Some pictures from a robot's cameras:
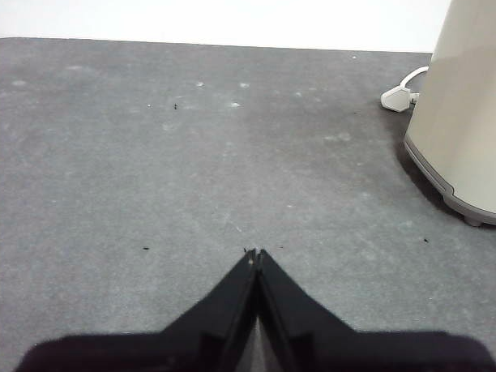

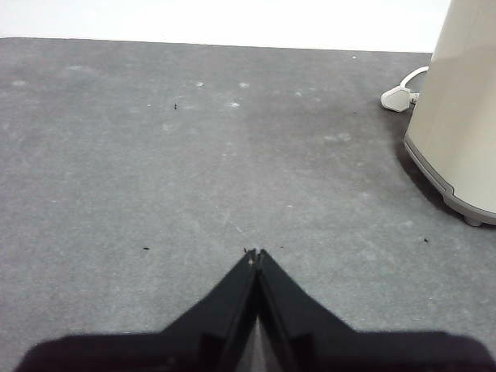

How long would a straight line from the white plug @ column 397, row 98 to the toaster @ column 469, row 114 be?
0.219 metres
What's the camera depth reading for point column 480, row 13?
0.265 metres
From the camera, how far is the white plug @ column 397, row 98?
0.489 metres
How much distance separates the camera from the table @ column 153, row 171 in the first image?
0.350 metres
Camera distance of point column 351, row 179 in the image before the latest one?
0.358 metres
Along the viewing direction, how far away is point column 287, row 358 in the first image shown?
0.075 metres
